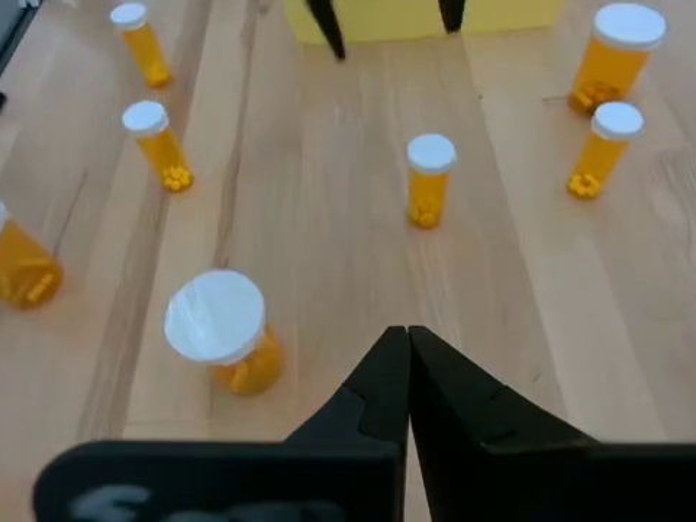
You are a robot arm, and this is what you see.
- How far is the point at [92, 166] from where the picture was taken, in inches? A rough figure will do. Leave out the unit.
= 14
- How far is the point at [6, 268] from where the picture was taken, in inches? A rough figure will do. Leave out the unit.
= 11
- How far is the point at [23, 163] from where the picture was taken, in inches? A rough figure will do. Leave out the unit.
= 14
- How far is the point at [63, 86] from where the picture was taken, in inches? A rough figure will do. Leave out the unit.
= 16
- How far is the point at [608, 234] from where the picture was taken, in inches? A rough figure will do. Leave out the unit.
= 12
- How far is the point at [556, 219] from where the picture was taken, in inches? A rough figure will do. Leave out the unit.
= 12
